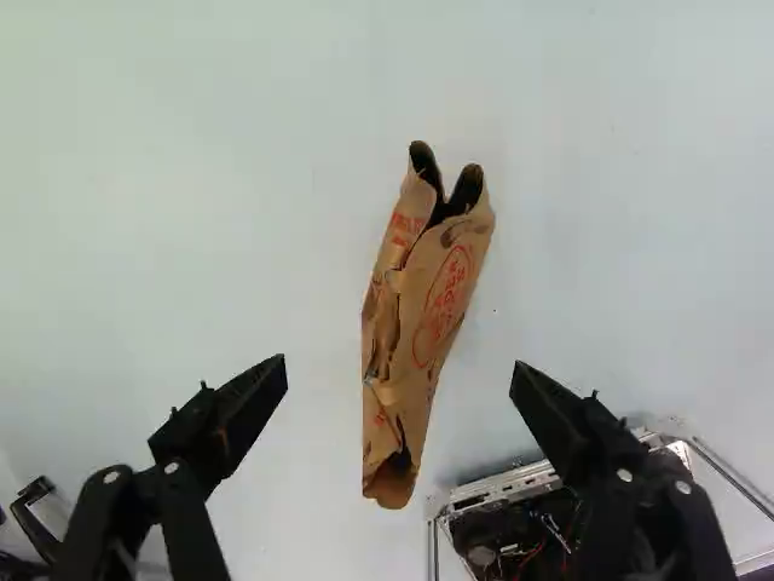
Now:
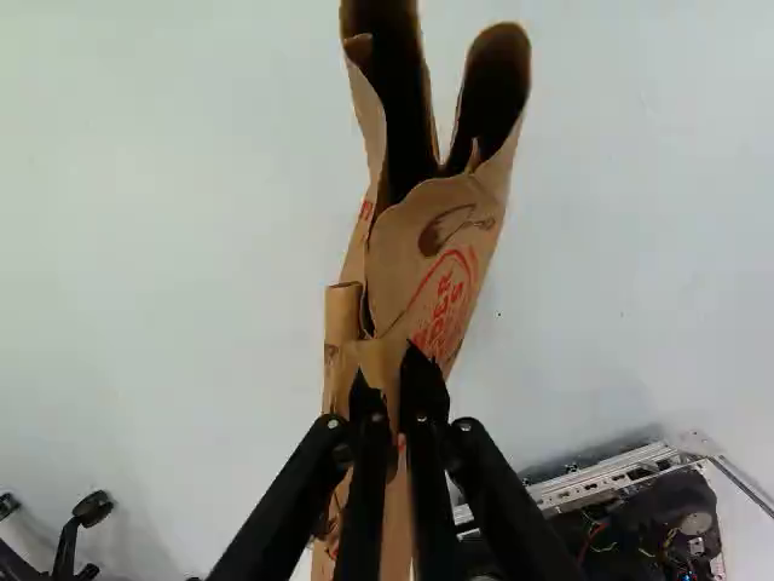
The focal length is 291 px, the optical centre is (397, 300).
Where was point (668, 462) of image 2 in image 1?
[649, 444]
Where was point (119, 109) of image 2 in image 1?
[176, 135]
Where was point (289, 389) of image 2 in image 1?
[310, 376]
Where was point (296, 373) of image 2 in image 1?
[317, 362]
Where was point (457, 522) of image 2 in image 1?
[458, 498]
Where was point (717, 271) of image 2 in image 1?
[687, 273]
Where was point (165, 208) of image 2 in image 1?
[211, 218]
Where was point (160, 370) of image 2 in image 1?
[197, 359]
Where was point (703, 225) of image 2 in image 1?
[672, 233]
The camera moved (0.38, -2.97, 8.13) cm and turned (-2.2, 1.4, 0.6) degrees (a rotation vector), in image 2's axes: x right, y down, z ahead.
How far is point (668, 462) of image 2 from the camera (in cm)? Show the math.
Match in image 1: (649, 444)
Lens distortion: too large to triangulate
Estimated depth ≈ 48.3 cm
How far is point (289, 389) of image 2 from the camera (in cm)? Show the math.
Match in image 1: (310, 376)
Lens distortion: small
Without the rotation = (310, 376) rotated by (2.2, -1.4, -0.6) degrees = (304, 366)
Shift in y = 366 - 389 = -23 px
Pixels from centre = 366 - 300 = 66 px
Depth = (focal length * move down - pixels from centre * move ahead) / shift = (291 * (-2.97) - 66 * 8.13) / (-23) = (-864.27 - 536.58) / (-23) = -1400.85 / (-23) = 60.9 cm
